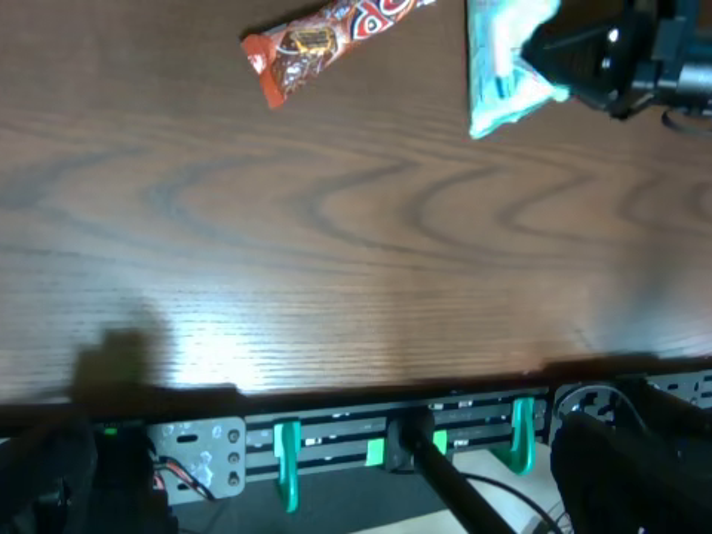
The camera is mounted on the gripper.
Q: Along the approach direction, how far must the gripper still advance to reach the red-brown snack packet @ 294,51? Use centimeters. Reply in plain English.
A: Ignoring sideways offset, the red-brown snack packet @ 294,51 is ahead of the fingertips along the gripper's pointing direction by 31.1 cm.
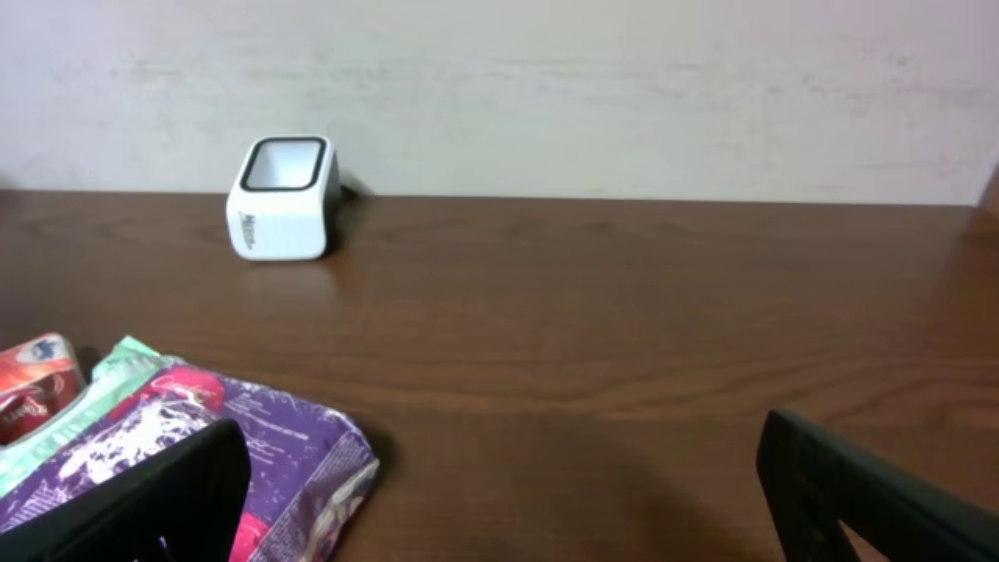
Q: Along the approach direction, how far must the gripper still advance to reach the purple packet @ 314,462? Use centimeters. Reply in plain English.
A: Ignoring sideways offset, the purple packet @ 314,462 is ahead of the fingertips along the gripper's pointing direction by 9.5 cm.
